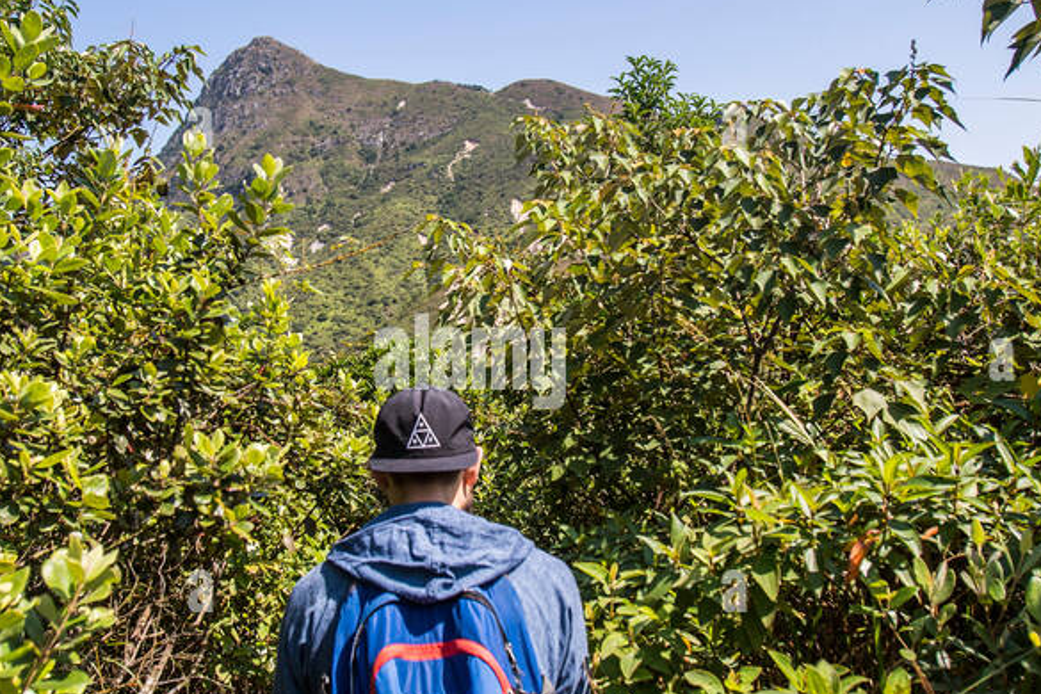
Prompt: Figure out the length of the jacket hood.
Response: Estimated 0.33 m.

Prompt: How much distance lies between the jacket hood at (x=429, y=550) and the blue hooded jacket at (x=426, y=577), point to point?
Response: Approximately 0.04 m.

